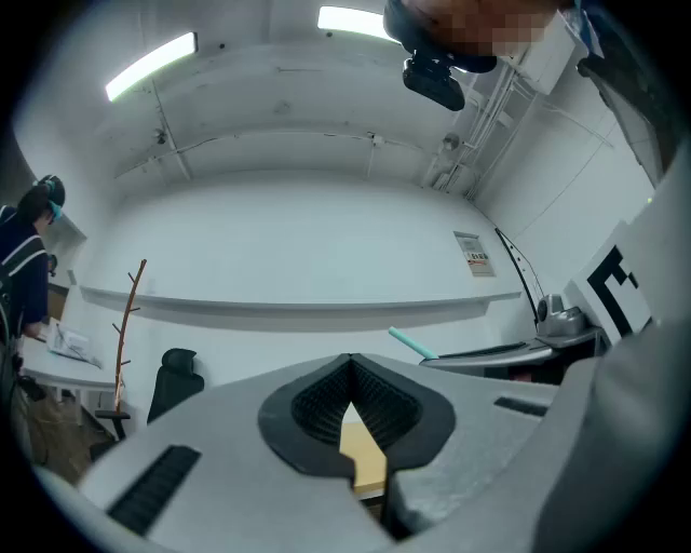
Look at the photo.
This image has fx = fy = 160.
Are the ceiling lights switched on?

Yes, the ceiling lights are switched on.

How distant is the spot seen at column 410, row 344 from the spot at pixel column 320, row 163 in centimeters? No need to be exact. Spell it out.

two hundred twenty-one centimetres

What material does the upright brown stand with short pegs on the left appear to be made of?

Wood

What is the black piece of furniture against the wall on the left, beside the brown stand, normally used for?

Sitting on

